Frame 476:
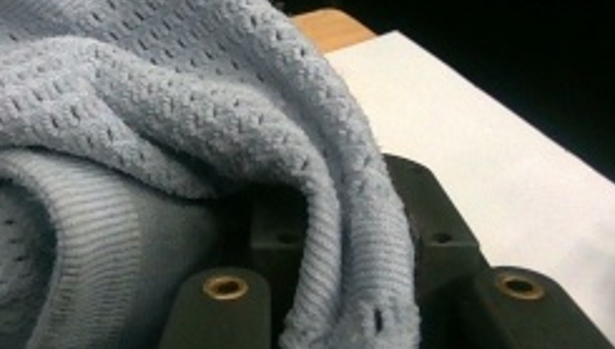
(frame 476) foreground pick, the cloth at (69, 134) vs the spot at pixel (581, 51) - the cloth at (69, 134)
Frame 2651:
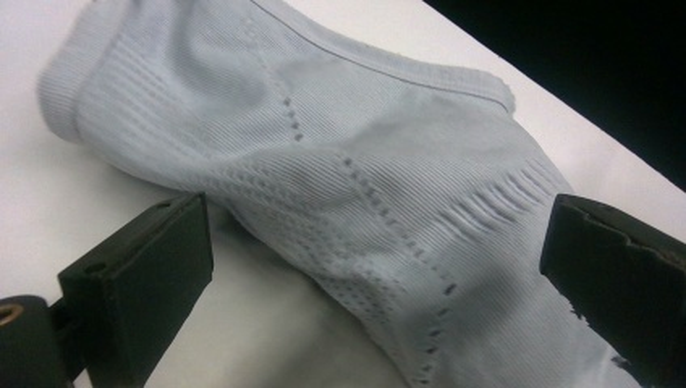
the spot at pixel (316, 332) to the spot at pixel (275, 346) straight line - 1.7cm
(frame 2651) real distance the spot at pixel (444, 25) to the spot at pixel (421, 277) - 34.8cm
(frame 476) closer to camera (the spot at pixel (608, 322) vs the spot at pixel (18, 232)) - the spot at pixel (18, 232)
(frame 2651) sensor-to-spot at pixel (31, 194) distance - 13.7cm
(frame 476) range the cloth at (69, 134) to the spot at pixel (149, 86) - 1.4cm
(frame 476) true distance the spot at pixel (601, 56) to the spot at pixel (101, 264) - 99.2cm
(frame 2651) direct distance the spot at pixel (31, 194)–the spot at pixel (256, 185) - 10.1cm
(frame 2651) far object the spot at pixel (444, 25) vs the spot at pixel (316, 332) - the spot at pixel (444, 25)
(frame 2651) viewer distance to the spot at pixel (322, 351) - 13.9cm
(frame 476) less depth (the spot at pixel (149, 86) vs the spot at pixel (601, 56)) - the spot at pixel (149, 86)
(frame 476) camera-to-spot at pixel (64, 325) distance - 8.0cm
